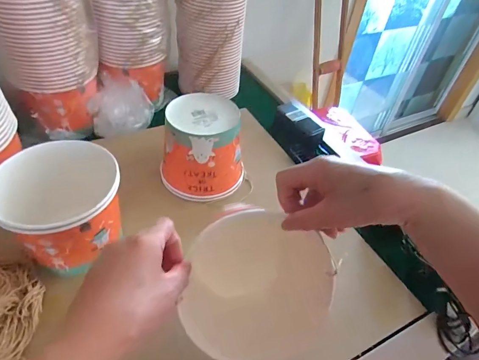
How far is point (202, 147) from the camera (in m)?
0.547
